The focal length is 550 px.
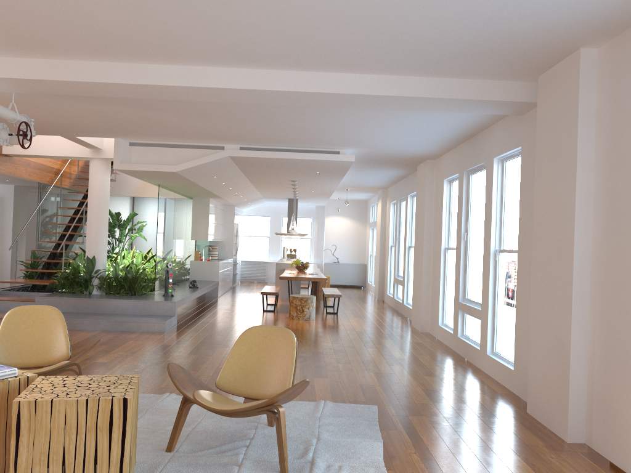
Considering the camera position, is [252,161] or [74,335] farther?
[252,161]

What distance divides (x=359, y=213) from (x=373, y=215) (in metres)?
1.00

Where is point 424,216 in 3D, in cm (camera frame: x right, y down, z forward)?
(172, -32, 862)

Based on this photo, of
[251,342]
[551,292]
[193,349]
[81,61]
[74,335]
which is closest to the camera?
[251,342]

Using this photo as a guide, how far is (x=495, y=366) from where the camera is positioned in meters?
5.63

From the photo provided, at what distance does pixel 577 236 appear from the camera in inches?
152

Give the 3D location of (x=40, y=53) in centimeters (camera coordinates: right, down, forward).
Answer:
(-225, -149, 447)

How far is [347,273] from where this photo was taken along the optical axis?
16777 millimetres

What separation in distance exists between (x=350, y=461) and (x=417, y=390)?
187cm

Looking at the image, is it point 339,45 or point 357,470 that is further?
point 339,45

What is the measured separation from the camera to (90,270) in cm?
874

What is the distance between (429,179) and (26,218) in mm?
9338

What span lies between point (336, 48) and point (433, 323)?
207 inches

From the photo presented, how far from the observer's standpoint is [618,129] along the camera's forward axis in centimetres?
360

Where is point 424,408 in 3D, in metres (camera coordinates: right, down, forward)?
(0.91, 1.43, 4.55)

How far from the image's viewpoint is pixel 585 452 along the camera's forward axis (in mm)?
3667

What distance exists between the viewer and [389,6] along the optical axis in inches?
131

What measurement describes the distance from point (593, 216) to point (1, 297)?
26.9 ft

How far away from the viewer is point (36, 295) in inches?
344

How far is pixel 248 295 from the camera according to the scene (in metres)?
13.1

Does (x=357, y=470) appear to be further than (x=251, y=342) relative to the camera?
No

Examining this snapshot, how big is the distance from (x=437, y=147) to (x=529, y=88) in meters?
2.77

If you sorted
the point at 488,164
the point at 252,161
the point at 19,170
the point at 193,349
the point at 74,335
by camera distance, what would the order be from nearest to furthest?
the point at 488,164, the point at 193,349, the point at 74,335, the point at 252,161, the point at 19,170
